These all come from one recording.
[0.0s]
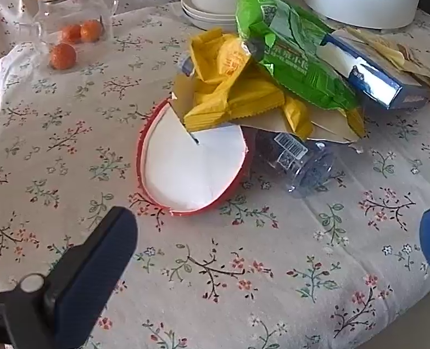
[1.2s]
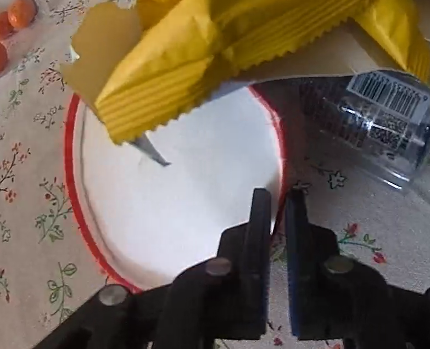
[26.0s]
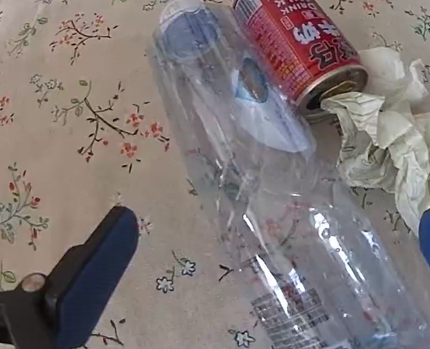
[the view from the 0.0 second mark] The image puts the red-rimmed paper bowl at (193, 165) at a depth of 30.2 centimeters.
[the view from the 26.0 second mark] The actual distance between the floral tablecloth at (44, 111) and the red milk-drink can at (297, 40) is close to 16.8 centimeters.
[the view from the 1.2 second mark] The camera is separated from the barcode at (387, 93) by 10.3 centimeters.
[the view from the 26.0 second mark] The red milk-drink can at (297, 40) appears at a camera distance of 15.8 centimeters.
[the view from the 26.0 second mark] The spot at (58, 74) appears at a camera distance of 21.6 centimeters.
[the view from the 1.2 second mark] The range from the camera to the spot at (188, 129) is 13.7 centimeters.
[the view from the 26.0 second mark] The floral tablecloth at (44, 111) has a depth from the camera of 20.6 centimeters.
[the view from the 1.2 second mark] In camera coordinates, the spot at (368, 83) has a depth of 10.7 centimeters.
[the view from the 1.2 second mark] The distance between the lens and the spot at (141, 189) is 14.9 centimeters.
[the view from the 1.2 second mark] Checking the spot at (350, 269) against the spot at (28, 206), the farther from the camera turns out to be the spot at (28, 206).
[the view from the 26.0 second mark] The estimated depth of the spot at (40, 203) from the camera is 18.3 centimeters.
